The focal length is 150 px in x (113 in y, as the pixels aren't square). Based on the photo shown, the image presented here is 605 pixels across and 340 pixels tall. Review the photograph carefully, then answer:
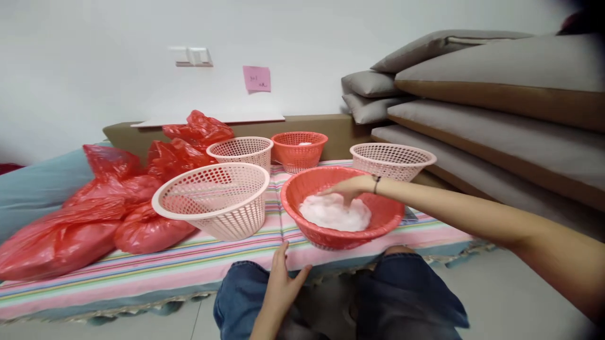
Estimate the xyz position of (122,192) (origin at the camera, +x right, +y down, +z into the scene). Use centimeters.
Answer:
(-72.8, 12.1, 63.3)

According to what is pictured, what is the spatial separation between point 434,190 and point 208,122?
84.9 centimetres

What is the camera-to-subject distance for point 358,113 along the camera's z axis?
2.719 feet

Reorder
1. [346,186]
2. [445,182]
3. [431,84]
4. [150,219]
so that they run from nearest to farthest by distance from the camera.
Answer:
1. [346,186]
2. [150,219]
3. [431,84]
4. [445,182]

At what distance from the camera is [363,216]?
17.68 inches

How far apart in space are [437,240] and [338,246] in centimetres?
41.4

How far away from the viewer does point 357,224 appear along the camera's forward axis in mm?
426

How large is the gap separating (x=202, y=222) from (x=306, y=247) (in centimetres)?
36.4

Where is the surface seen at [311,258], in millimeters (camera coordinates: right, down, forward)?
(47, 365, 473)

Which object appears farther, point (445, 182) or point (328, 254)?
point (445, 182)

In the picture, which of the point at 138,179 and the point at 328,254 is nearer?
the point at 328,254

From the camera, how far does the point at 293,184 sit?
1.473 feet

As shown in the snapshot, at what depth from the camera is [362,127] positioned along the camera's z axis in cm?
102.2

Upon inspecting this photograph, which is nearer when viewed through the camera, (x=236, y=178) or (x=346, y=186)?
(x=346, y=186)

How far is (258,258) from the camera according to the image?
0.487 metres

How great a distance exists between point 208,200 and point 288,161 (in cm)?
42.4

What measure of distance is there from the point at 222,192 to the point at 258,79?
0.835 meters

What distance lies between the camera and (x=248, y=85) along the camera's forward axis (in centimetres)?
85.2

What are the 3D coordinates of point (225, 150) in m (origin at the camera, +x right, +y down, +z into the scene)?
(-0.359, -0.140, 0.769)

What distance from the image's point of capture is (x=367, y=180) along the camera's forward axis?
0.290 meters

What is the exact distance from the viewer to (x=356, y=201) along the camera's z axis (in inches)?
19.44

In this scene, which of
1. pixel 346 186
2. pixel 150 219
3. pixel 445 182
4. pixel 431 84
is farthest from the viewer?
pixel 445 182

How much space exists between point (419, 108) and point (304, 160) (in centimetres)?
54.1
